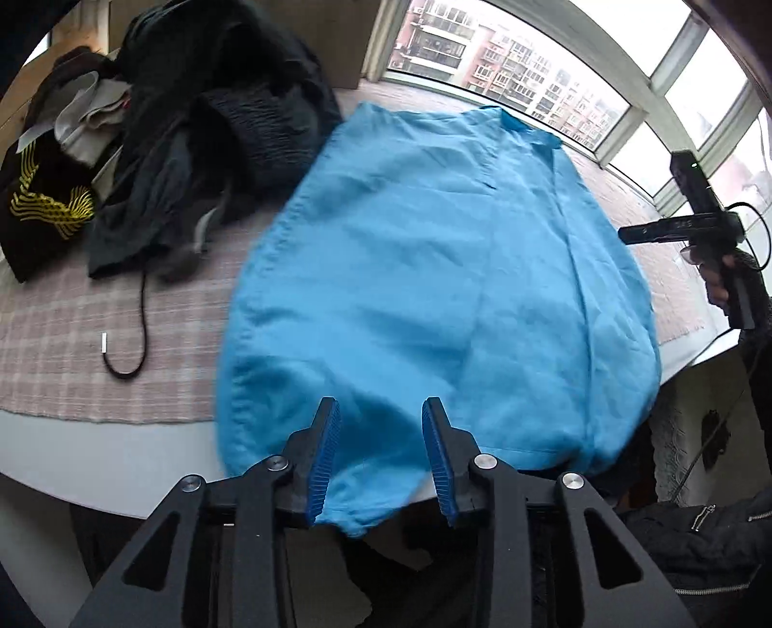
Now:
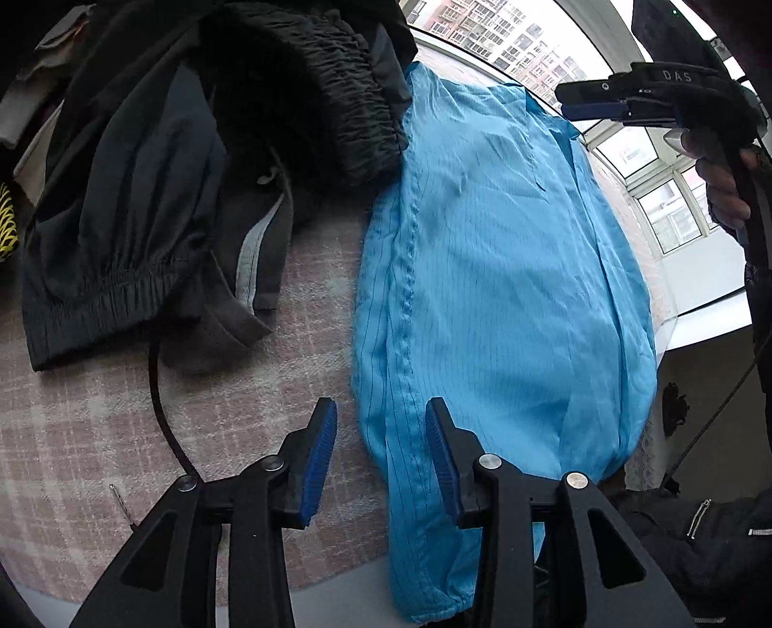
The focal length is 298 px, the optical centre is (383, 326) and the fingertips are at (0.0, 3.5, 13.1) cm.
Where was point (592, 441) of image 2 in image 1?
[517, 410]
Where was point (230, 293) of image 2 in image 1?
[188, 241]
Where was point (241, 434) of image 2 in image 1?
[178, 312]
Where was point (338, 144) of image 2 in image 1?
[250, 164]
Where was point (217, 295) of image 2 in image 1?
[181, 240]
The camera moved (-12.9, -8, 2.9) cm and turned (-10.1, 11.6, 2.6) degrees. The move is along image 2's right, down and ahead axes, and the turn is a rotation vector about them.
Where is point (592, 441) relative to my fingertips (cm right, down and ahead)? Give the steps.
Match in image 1: (517, 410)
Lens distortion: too large to triangulate
Depth: about 21.0 cm
Right of the camera: about 19.4 cm
Down from the camera: about 10.6 cm
Offset = (right, down, depth) - fingertips = (19.4, 10.6, 21.0) - (0.0, 3.5, 13.1) = (19.4, 7.1, 7.9) cm
Between the fingers? no
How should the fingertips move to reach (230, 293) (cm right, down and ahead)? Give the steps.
Match in image 1: (188, 241)
Lens distortion: too large to triangulate
Depth: about 11.6 cm
Right of the camera: about -6.6 cm
Down from the camera: about -1.4 cm
Offset = (right, down, depth) - fingertips = (-6.6, -1.4, 11.6) - (0.0, 3.5, 13.1) = (-6.6, -4.9, -1.5) cm
Between the fingers? no
